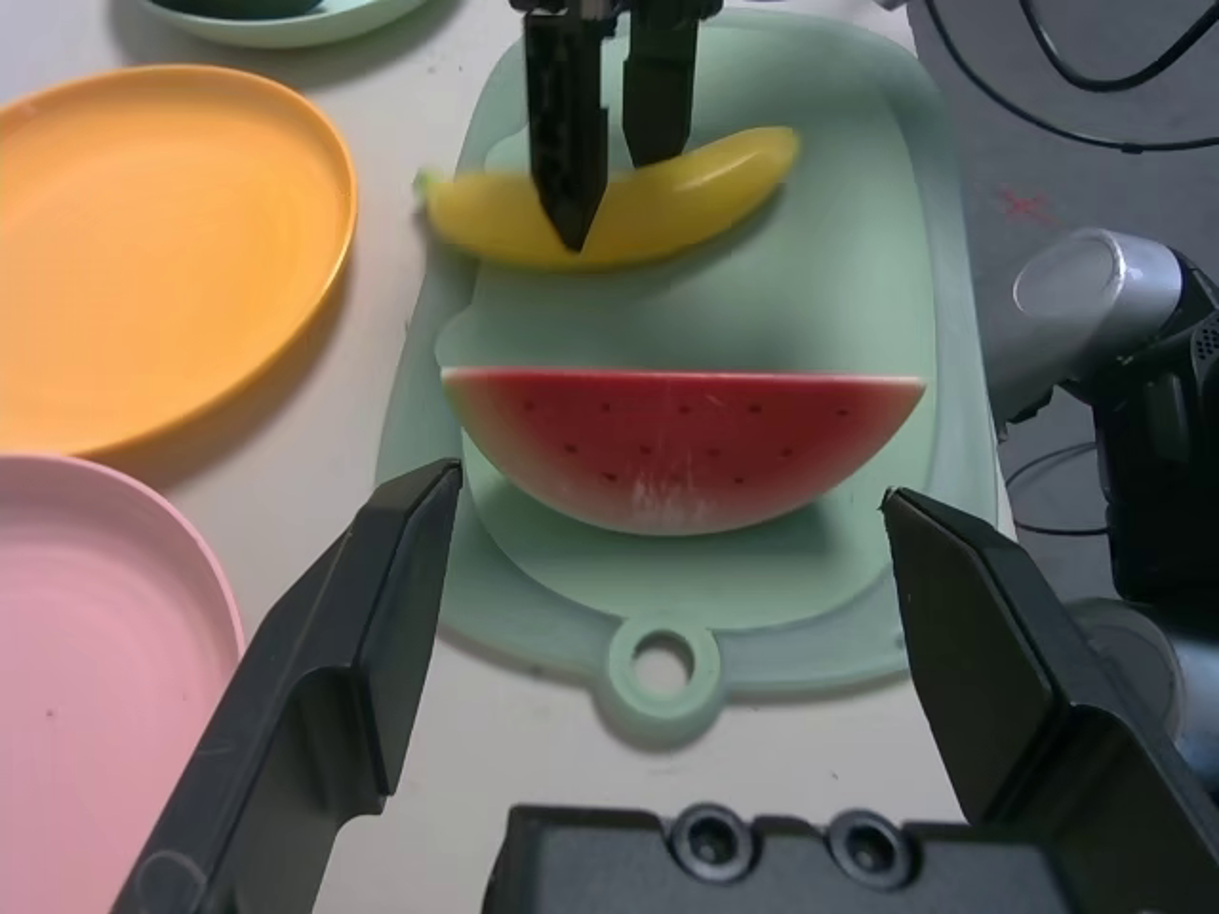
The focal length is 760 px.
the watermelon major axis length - 109 mm
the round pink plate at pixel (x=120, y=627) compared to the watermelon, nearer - the watermelon
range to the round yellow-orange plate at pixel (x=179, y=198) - 331 mm
